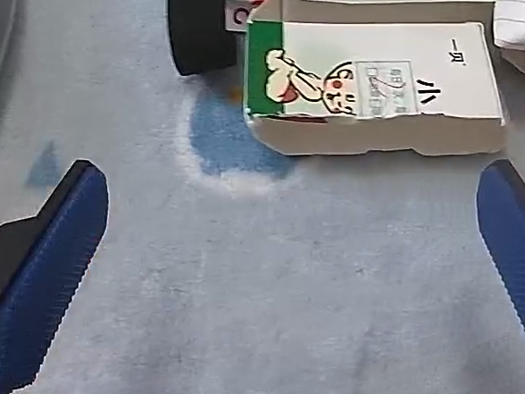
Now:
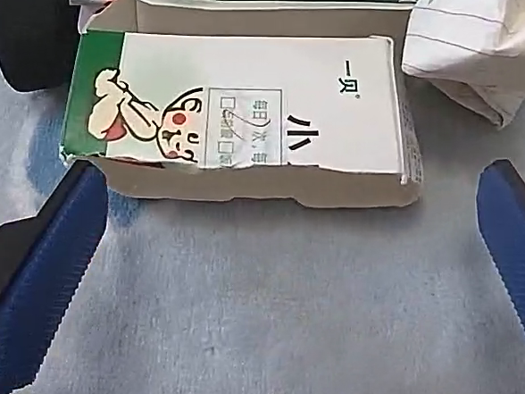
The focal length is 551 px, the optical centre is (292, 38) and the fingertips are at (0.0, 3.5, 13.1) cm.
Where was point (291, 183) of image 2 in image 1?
[418, 133]
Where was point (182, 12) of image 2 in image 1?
[326, 6]
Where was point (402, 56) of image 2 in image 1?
[493, 35]
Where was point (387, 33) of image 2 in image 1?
[478, 19]
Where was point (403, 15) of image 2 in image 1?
[488, 6]
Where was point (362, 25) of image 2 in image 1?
[459, 14]
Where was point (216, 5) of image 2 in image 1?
[351, 0]
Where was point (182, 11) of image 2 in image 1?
[327, 5]
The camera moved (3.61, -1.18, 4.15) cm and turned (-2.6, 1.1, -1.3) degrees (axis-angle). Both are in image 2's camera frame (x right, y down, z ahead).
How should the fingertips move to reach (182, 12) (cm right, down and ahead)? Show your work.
Same point in image 1: (326, 6)
Lens distortion: small
Corrected for the turn = (326, 6) rotated by (2.6, -1.1, 1.3) degrees = (316, -18)
Shift in x = 316 - 182 = 134 px
Pixels from centre = 316 - 292 = 24 px
Depth = (focal length * move right - pixels from centre * move ahead) / shift = (551 * 3.61 - 24 * 4.15) / 134 = (1989.11 - 99.6) / 134 = 1889.51 / 134 = 14.1 cm
Right of the camera = (x - centre x) * depth / focal length = (182 - 292) * 14.1 / 551 = -2.8 cm
Down from the camera = (y - centre y) * depth / focal length = (12 - 38) * 14.1 / 551 = -0.7 cm
Offset = (right, down, depth) - fingertips = (-2.8, -0.7, 14.1) - (0.0, 3.5, 13.1) = (-2.8, -4.2, 1.0) cm
If I closed now, would that point be between the fingertips? no
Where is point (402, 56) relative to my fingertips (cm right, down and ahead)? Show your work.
Same point in image 1: (493, 35)
Lens distortion: too large to triangulate
Estimated depth ≈ 13.8 cm
Right of the camera = (x - centre x) * depth / focal length = (402 - 292) * 13.8 / 551 = 2.8 cm
Down from the camera = (y - centre y) * depth / focal length = (56 - 38) * 13.8 / 551 = 0.5 cm
Offset = (right, down, depth) - fingertips = (2.8, 0.5, 13.8) - (0.0, 3.5, 13.1) = (2.8, -3.0, 0.7) cm
If I closed now, would that point be between the fingertips? no
